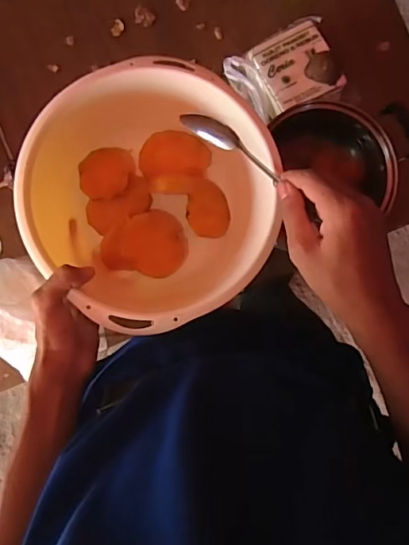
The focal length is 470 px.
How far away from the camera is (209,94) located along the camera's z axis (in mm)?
449

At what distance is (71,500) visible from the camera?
0.31m

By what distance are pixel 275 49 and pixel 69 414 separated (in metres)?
0.53

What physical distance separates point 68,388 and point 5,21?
0.55 m

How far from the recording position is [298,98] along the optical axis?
633 mm

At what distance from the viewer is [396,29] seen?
0.68 meters

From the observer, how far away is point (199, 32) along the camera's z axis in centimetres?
67.0

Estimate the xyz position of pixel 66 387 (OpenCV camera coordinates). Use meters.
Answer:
(-0.120, 0.099, 0.419)

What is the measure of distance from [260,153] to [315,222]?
117 millimetres

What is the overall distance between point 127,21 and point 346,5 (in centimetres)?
32.1

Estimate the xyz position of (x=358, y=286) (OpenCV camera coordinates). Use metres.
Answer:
(0.112, 0.010, 0.346)

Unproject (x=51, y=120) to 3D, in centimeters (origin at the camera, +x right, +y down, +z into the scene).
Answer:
(-14.4, -14.3, 43.5)

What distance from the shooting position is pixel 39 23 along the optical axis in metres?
0.66

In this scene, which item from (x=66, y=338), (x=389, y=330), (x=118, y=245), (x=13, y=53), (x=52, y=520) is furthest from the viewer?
(x=13, y=53)

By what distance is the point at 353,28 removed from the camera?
2.194 feet

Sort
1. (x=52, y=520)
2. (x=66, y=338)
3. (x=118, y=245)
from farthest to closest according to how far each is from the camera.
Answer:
(x=118, y=245) > (x=66, y=338) > (x=52, y=520)

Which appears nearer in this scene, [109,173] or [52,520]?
[52,520]

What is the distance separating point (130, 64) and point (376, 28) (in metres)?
0.43

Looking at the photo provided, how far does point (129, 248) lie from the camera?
1.660 ft

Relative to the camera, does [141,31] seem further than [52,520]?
Yes

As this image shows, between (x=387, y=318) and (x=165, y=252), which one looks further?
(x=165, y=252)

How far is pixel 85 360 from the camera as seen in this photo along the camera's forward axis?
0.44 m

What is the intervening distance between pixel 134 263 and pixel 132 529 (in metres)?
0.30
